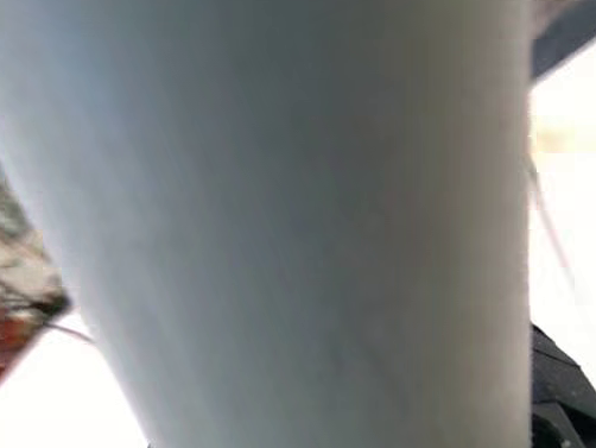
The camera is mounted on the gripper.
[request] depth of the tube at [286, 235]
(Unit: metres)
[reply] Roughly 0.045 m.
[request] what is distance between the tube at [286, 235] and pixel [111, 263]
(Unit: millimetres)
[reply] Roughly 19 mm.
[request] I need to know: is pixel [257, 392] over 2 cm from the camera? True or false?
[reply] True.
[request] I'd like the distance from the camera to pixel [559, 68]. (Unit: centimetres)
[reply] Roughly 42.0 cm.
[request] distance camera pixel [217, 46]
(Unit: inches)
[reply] Roughly 1.6 in.
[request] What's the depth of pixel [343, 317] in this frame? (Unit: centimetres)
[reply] Roughly 4.9 cm.
